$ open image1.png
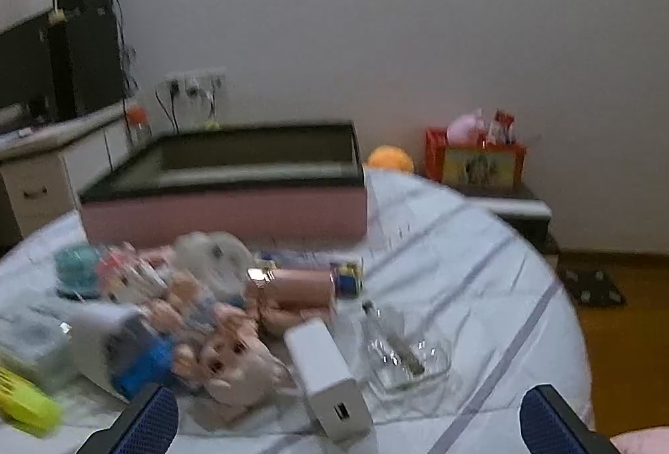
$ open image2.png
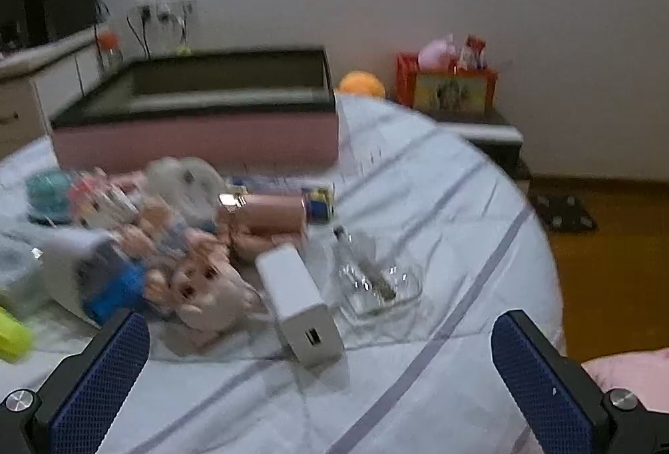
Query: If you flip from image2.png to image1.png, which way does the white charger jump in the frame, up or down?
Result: down
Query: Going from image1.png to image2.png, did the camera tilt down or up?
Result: down
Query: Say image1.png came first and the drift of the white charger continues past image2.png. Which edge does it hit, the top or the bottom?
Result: the top
